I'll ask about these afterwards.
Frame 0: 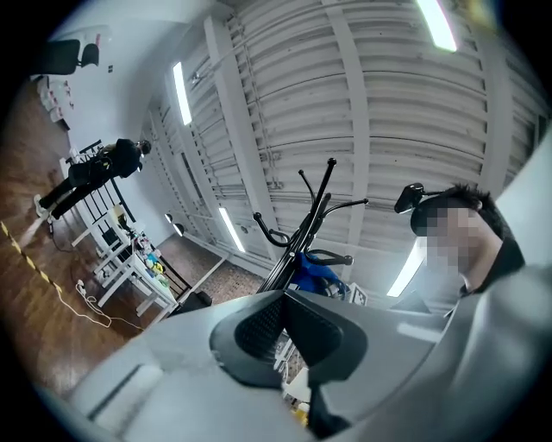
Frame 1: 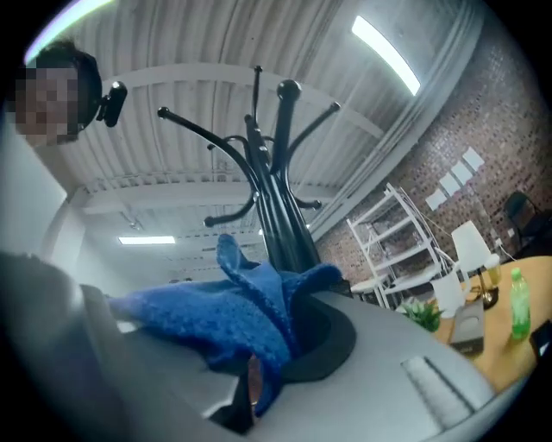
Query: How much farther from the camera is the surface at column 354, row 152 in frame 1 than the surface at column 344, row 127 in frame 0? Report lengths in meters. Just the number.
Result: 0.97
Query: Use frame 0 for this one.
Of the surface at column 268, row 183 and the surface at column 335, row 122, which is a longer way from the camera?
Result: surface at column 268, row 183
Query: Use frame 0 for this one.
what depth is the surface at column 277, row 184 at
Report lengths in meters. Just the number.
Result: 2.24
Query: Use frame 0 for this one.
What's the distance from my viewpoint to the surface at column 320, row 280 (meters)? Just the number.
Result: 0.29
